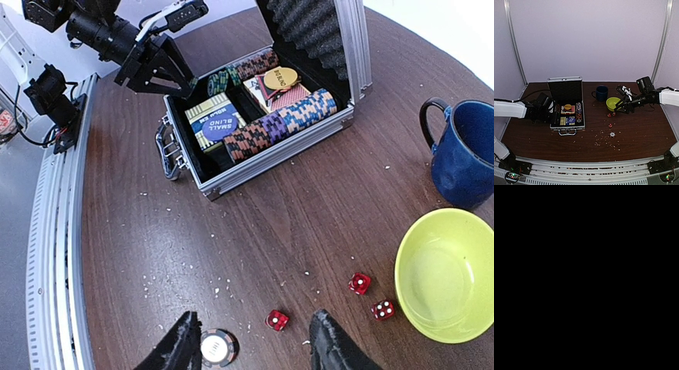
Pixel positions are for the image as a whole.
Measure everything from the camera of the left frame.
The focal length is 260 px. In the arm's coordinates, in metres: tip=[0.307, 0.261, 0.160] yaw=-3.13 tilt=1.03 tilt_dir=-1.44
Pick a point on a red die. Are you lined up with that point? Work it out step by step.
Red die: pixel (277, 319)
Where the gripper would land if it went straight down: (286, 332)
Error right in the picture ≈ -0.007 m
Error up in the picture ≈ 0.012 m
Picture right, in the arm's axes = (cos(yaw), sin(yaw)) = (cos(-3.13), sin(-3.13)) = (-1.000, -0.012)
Picture up, in the arm's axes = (-sin(yaw), cos(yaw)) = (0.012, -1.000)
Move = error right · picture right + error up · picture up = -0.007 · (-1.000, -0.012) + 0.012 · (0.012, -1.000) = (0.007, -0.012) m
Goal = tip + move = (0.307, 0.261) + (0.007, -0.012) = (0.314, 0.249) m
Distance to move = √(0.007² + (-0.012)²) = 0.014 m
Lined up (within 0.02 m)? 0.014 < 0.02, so yes
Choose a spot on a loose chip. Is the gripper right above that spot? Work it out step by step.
Loose chip: pixel (218, 348)
Where the gripper would land if it went straight down: (286, 332)
Error right in the picture ≈ -0.064 m
Error up in the picture ≈ -0.014 m
Picture right, in the arm's axes = (cos(yaw), sin(yaw)) = (cos(-3.13), sin(-3.13)) = (-1.000, -0.012)
Picture up, in the arm's axes = (-sin(yaw), cos(yaw)) = (0.012, -1.000)
Move = error right · picture right + error up · picture up = -0.064 · (-1.000, -0.012) + (-0.014) · (0.012, -1.000) = (0.064, 0.015) m
Goal = tip + move = (0.307, 0.261) + (0.064, 0.015) = (0.371, 0.276) m
Distance to move = √(0.064² + 0.015²) = 0.066 m
Lined up (within 0.02 m)? 0.066 ≥ 0.02, so no
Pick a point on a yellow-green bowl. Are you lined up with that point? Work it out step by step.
Yellow-green bowl: pixel (447, 279)
Where the gripper would land if it went straight down: (286, 332)
Error right in the picture ≈ 0.159 m
Error up in the picture ≈ 0.024 m
Picture right, in the arm's axes = (cos(yaw), sin(yaw)) = (cos(-3.13), sin(-3.13)) = (-1.000, -0.012)
Picture up, in the arm's axes = (-sin(yaw), cos(yaw)) = (0.012, -1.000)
Move = error right · picture right + error up · picture up = 0.159 · (-1.000, -0.012) + 0.024 · (0.012, -1.000) = (-0.159, -0.026) m
Goal = tip + move = (0.307, 0.261) + (-0.159, -0.026) = (0.148, 0.235) m
Distance to move = √((-0.159)² + (-0.026)²) = 0.161 m
Lined up (within 0.02 m)? 0.161 ≥ 0.02, so no
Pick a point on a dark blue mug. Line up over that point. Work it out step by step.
Dark blue mug: pixel (467, 154)
Where the gripper would land if it went straight down: (286, 332)
Error right in the picture ≈ 0.177 m
Error up in the picture ≈ 0.110 m
Picture right, in the arm's axes = (cos(yaw), sin(yaw)) = (cos(-3.13), sin(-3.13)) = (-1.000, -0.012)
Picture up, in the arm's axes = (-sin(yaw), cos(yaw)) = (0.012, -1.000)
Move = error right · picture right + error up · picture up = 0.177 · (-1.000, -0.012) + 0.110 · (0.012, -1.000) = (-0.176, -0.112) m
Goal = tip + move = (0.307, 0.261) + (-0.176, -0.112) = (0.131, 0.149) m
Distance to move = √((-0.176)² + (-0.112)²) = 0.209 m
Lined up before moving (within 0.02 m)? 0.209 ≥ 0.02, so no
